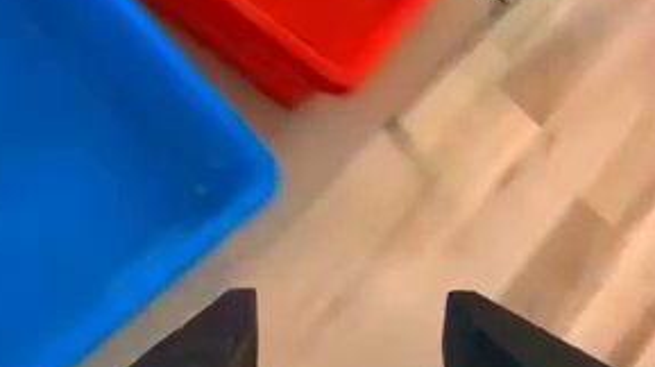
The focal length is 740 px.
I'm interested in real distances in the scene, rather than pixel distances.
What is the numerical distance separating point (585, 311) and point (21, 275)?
331 mm

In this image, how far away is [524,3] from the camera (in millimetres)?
491

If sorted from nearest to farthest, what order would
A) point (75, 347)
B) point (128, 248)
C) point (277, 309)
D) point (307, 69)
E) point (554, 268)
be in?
point (75, 347), point (307, 69), point (128, 248), point (277, 309), point (554, 268)

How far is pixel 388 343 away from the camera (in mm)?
405

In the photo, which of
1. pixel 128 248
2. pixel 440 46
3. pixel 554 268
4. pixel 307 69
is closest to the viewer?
pixel 307 69

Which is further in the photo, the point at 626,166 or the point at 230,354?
the point at 626,166

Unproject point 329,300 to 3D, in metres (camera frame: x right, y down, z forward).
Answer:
(0.001, 0.064, 0.404)

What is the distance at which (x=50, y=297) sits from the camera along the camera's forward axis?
22.8cm

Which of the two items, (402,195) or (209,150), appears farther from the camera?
(402,195)

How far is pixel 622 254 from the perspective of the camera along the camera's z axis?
0.455 metres

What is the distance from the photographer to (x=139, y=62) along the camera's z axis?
0.708ft

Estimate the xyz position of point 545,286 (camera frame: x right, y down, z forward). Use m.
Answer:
(0.128, 0.061, 0.437)

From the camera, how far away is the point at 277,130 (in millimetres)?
269

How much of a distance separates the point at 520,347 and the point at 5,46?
0.715 feet

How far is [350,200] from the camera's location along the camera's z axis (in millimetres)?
423

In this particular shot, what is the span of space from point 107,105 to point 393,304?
0.721 feet

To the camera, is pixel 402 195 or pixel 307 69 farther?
pixel 402 195

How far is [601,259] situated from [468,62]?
0.479 feet

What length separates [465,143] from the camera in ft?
1.479

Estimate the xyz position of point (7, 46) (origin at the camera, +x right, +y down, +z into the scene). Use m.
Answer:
(-0.109, -0.047, 0.246)

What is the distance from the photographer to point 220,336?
0.282ft

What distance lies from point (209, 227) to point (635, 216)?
0.359 m

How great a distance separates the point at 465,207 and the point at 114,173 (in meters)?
0.249
